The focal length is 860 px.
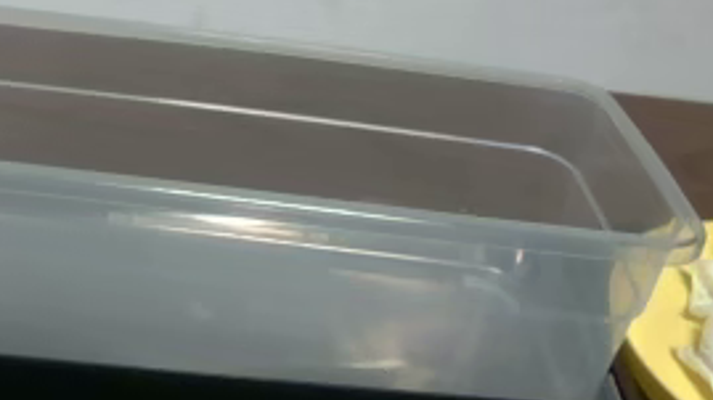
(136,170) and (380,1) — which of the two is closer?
(136,170)

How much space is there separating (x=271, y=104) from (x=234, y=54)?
28 millimetres

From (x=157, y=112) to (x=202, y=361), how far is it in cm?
12.5

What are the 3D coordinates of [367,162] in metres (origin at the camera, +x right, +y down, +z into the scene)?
(0.004, -0.017, 0.388)

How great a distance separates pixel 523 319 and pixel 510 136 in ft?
0.392

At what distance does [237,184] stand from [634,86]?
1.163ft

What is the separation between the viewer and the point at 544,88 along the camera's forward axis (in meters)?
0.369

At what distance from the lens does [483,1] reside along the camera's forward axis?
0.590 meters

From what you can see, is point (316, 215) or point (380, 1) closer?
point (316, 215)

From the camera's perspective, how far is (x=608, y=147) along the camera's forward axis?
1.124 feet

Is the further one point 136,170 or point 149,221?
point 136,170

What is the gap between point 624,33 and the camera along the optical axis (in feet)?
1.995

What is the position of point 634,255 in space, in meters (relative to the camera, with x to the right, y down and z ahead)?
(0.082, 0.017, 0.267)

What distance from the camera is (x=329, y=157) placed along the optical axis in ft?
1.267

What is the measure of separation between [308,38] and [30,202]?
358mm

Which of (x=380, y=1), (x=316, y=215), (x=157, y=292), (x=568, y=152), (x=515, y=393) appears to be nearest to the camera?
(x=316, y=215)

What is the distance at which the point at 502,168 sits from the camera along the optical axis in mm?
387

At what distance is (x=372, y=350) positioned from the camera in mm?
290

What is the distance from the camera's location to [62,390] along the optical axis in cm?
27.4

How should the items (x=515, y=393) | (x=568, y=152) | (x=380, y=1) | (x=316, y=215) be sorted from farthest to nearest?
(x=380, y=1) > (x=568, y=152) > (x=515, y=393) > (x=316, y=215)

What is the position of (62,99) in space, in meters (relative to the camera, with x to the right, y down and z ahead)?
(-0.129, -0.044, 0.365)

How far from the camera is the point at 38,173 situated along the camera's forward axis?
0.833 ft

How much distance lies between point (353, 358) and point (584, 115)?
14.6 cm
